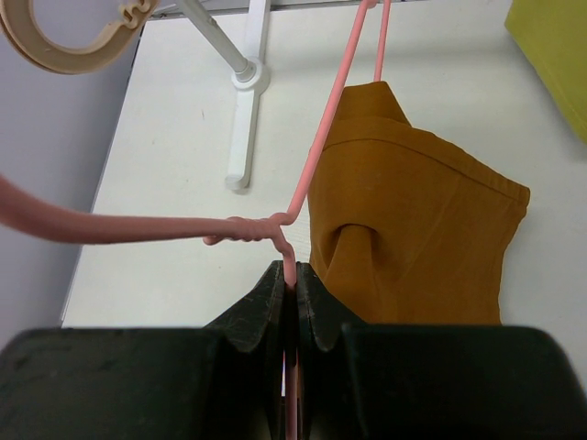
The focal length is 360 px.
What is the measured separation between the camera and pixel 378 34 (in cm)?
51.9

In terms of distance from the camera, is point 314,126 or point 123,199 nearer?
point 314,126

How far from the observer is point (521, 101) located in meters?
0.432

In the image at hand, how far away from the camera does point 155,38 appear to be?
27.16 inches

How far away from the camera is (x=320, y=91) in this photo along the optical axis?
0.536 meters

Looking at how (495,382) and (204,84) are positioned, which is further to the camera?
(204,84)

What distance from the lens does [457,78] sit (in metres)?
0.465

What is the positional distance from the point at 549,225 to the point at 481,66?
21.5 centimetres

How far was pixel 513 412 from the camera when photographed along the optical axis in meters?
0.029

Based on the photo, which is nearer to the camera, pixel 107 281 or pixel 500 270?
pixel 500 270

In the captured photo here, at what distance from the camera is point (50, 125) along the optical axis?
2.084 ft

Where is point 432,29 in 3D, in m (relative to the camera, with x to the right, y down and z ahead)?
(0.195, -0.259, 0.490)

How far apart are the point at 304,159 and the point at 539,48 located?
0.976ft

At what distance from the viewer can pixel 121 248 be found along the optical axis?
62.3 centimetres

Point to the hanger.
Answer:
[322, 139]

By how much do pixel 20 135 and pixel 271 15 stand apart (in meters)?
0.462

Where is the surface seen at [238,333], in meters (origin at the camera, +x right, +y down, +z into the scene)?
(-0.011, 0.024, 0.076)

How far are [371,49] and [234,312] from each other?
1.710 ft
